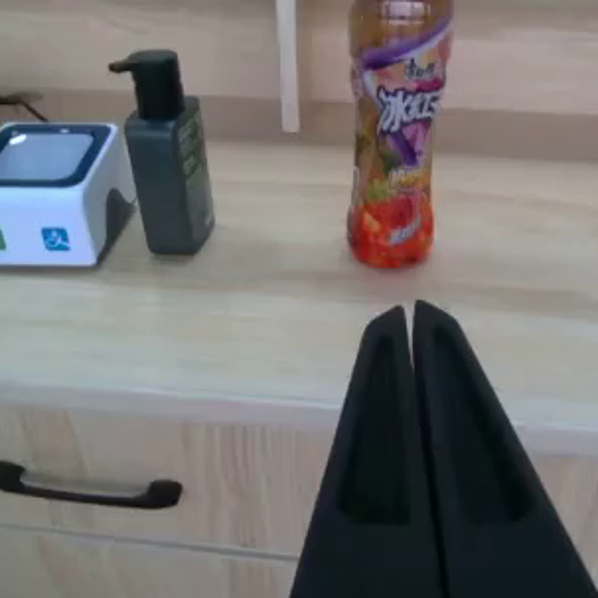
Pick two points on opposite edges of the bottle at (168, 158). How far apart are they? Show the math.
Physical size ≈ 13.4 cm
Edges: (146, 51), (189, 254)
Size in pixels = √((189 − 146)² + (254 − 51)²) = 208 px
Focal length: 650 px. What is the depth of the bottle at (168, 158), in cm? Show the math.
Distance = focal length × physical size ÷ size in pixels = 650 × 13.4 ÷ 208 = 41.9 cm
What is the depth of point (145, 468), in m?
0.401
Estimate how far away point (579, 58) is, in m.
0.673
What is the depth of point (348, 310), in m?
0.434
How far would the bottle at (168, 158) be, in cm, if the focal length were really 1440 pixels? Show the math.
Distance = focal length × physical size ÷ size in pixels = 1440 × 13.4 ÷ 208 = 92.8 cm
